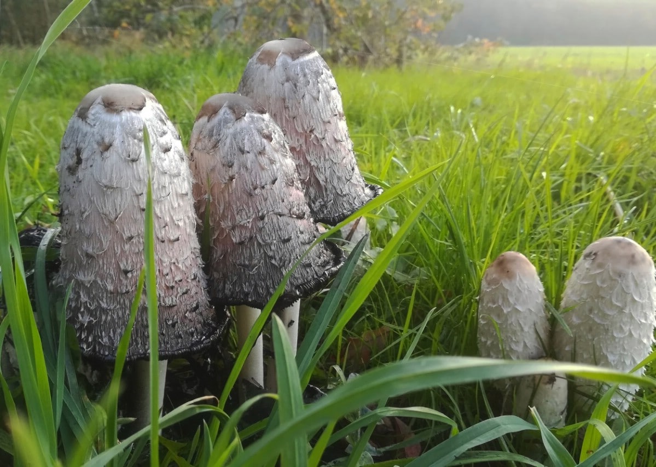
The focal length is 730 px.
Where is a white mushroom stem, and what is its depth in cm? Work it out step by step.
Location: (292, 335)
Edges: (270, 390), (297, 300)
Apparent span = sqrt((297 - 270)^2 + (390 - 300)^2) = 94 px
Real span: about 5.5 cm
Distance = focal length * real span / apparent span = 730 * 5.5 / 94 = 42.7 cm
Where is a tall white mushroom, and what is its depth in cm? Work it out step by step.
Location: (121, 231)
Edges: (108, 86), (147, 423)
Apparent span = sqrt((147 - 108)^2 + (423 - 86)^2) = 339 px
Real span: about 15.2 cm
Distance = focal length * real span / apparent span = 730 * 15.2 / 339 = 32.7 cm
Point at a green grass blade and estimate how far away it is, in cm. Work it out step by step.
Location: (151, 295)
Edges: (144, 127), (157, 463)
Apparent span = sqrt((157 - 144)^2 + (463 - 127)^2) = 336 px
Real span: about 12.2 cm
Distance = focal length * real span / apparent span = 730 * 12.2 / 336 = 26.5 cm
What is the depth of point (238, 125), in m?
0.35
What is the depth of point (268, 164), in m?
0.35
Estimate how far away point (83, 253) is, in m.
0.33
